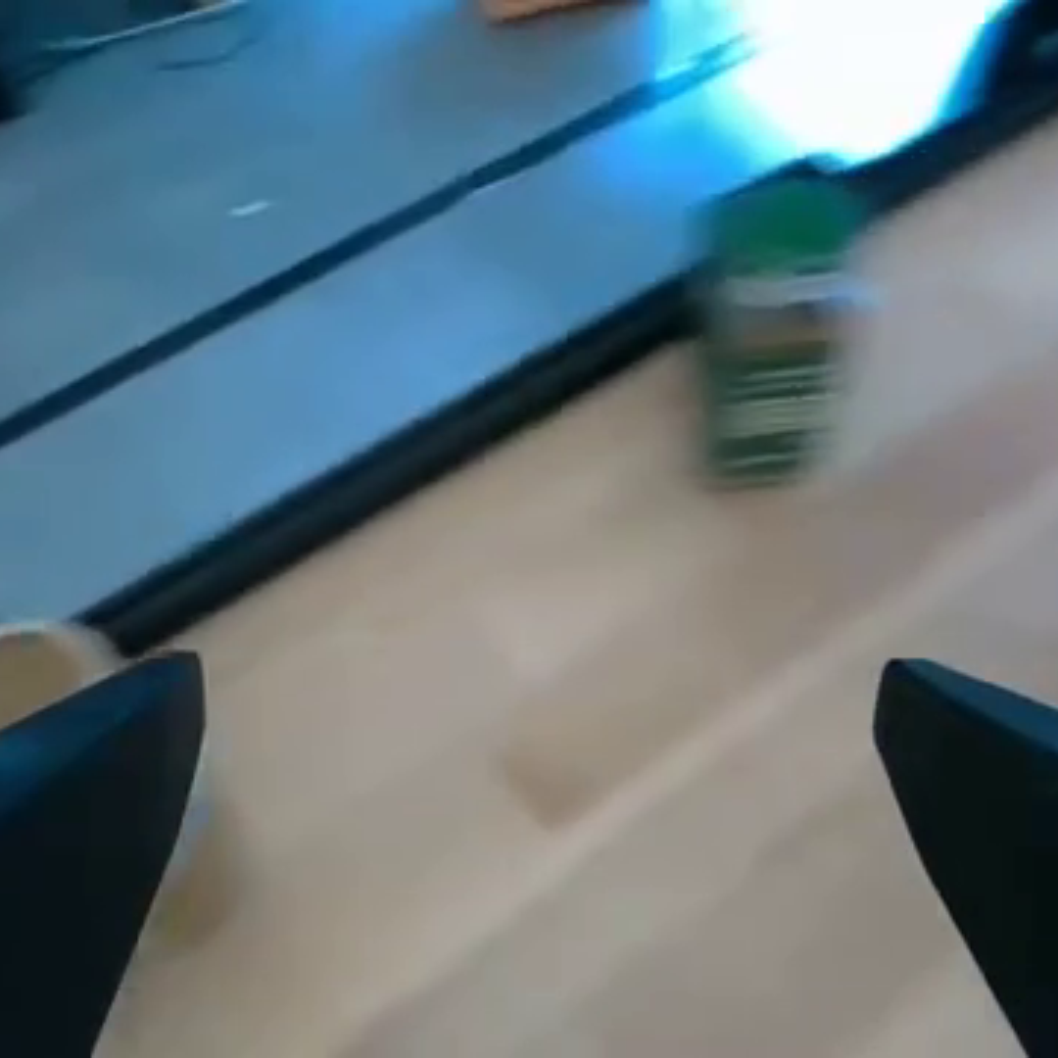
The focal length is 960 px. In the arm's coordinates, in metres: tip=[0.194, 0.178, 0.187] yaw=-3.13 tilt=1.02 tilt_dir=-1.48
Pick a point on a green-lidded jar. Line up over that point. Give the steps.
Green-lidded jar: pixel (789, 221)
Spot straight below the gripper: (562, 1050)
Offset right in the picture ≈ 0.094 m
Offset up in the picture ≈ 0.215 m
Picture right, in the arm's axes = (cos(yaw), sin(yaw)) = (cos(-3.13), sin(-3.13)) = (-1.000, -0.012)
Picture up, in the arm's axes = (-sin(yaw), cos(yaw)) = (0.012, -1.000)
Move = offset right * picture right + offset up * picture up = 0.094 * (-1.000, -0.012) + 0.215 * (0.012, -1.000) = (-0.091, -0.216) m
Target = tip + move = (0.194, 0.178) + (-0.091, -0.216) = (0.103, -0.038) m
Length of the move = sqrt((-0.091)^2 + (-0.216)^2) = 0.234 m
Lined up before the move (within 0.02 m)? 0.234 >= 0.02, so no
